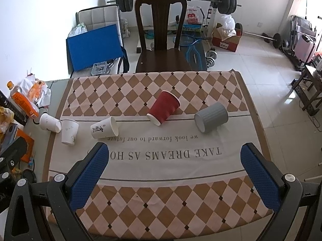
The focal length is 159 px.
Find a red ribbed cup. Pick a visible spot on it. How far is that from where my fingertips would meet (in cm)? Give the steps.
Where the fingertips would meet: pixel (175, 142), depth ≈ 12.9 cm
Red ribbed cup: pixel (163, 107), depth ≈ 55.4 cm
Forward = object depth − fingertip depth = 55.4 − 12.9 = 42.5 cm
Right of the fingertips ≈ -3.8 cm
Down from the fingertips ≈ -0.5 cm
Straight-line distance = √(forward² + right² + down²) = √(42.5² + (-3.8)² + (-0.5)²) = 42.7 cm
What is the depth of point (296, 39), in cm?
212.2
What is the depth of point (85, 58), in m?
1.110
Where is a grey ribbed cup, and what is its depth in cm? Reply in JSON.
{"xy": [211, 117], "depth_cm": 52.9}
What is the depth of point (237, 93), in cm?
70.6
